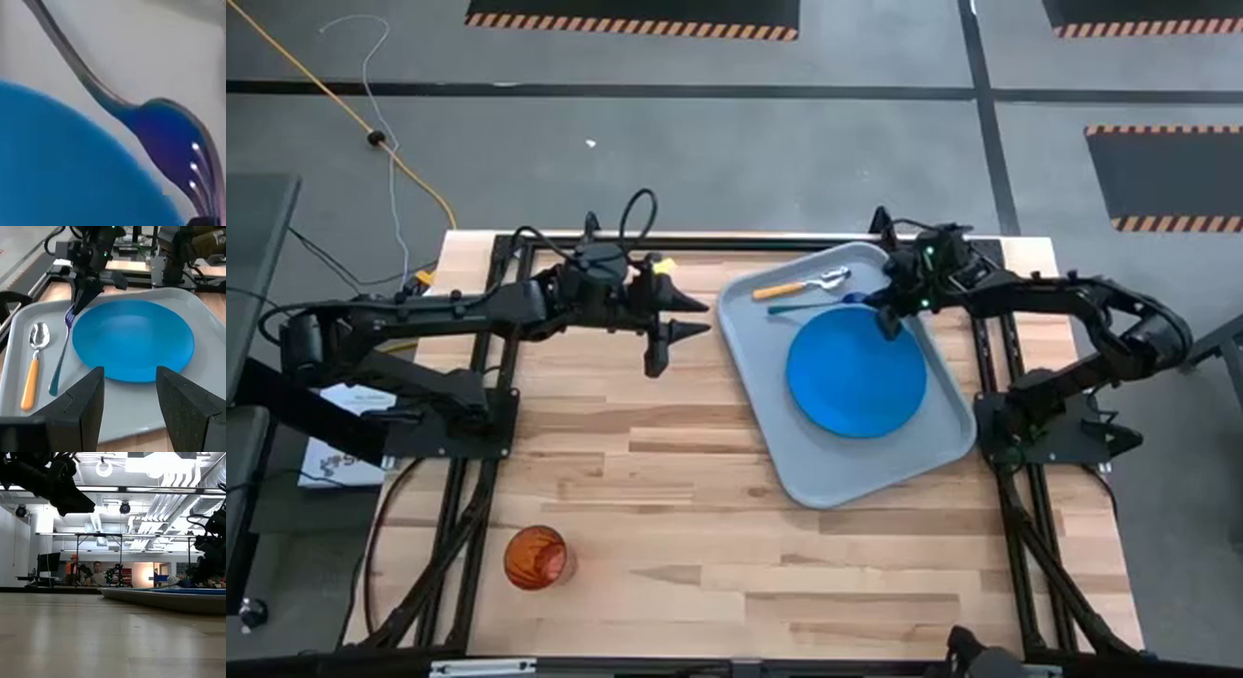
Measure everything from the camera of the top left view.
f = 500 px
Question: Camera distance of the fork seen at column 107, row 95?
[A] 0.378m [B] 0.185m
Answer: B

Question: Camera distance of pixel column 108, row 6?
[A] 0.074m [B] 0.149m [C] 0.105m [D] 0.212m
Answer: D

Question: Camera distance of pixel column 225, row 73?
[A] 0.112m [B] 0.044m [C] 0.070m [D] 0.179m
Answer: D

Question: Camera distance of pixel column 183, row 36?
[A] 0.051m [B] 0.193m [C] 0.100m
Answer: B

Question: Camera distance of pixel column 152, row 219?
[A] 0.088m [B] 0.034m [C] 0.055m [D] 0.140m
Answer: D

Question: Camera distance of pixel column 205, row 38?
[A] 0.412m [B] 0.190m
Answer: B

